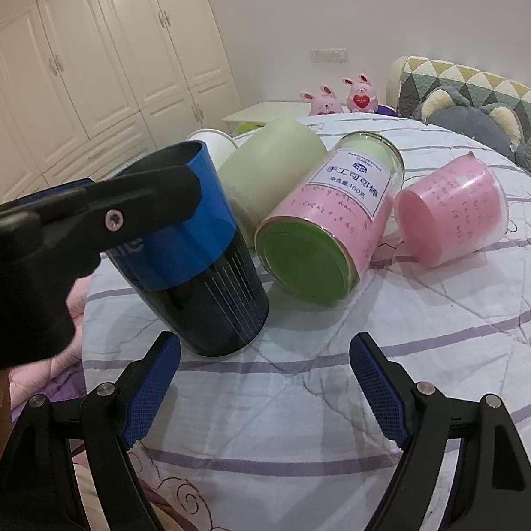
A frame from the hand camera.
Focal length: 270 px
Q1. To shift the view from the pink cup at pixel (451, 214) toward the blue cup at pixel (193, 270), should the camera pan right or left?
A. left
B. right
A1. A

Q2. With x increasing to the right across the image, is the x-coordinate of the blue cup at pixel (193, 270) greater than that of the pink cup at pixel (451, 214)?
A. yes
B. no
A2. B

